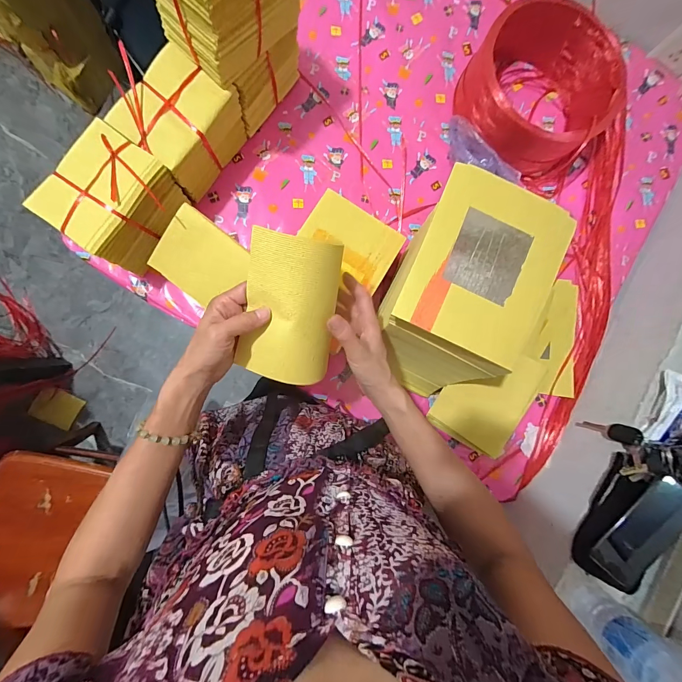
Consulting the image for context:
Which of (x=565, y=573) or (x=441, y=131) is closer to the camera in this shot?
(x=565, y=573)

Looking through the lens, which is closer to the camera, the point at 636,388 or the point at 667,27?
the point at 636,388

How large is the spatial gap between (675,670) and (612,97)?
83.5 cm

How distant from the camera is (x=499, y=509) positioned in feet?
1.26

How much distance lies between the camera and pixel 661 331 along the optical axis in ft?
2.07

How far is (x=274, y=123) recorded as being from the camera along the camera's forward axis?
62.9cm

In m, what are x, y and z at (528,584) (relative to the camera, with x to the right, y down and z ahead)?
(0.169, 0.220, 0.328)

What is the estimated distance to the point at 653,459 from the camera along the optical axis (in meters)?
0.54

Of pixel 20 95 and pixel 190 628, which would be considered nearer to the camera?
pixel 190 628

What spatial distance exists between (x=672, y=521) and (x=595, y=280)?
1.417 feet

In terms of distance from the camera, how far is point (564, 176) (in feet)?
2.33

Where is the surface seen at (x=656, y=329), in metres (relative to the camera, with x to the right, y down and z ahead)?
(0.564, -0.023, 0.640)

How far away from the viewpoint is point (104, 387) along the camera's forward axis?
1.25 m

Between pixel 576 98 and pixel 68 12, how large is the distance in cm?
139.4

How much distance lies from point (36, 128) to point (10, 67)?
0.731ft

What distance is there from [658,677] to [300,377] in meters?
0.51

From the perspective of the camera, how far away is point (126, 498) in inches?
12.72

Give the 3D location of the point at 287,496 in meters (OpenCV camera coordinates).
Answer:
(-0.047, 0.131, 0.292)

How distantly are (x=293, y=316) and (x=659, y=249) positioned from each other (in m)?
0.81

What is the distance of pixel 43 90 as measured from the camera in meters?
1.19

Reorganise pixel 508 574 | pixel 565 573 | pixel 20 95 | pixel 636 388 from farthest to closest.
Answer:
pixel 20 95 → pixel 636 388 → pixel 565 573 → pixel 508 574

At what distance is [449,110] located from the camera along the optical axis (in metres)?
0.69

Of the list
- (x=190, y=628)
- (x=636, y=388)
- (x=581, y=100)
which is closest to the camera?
(x=190, y=628)
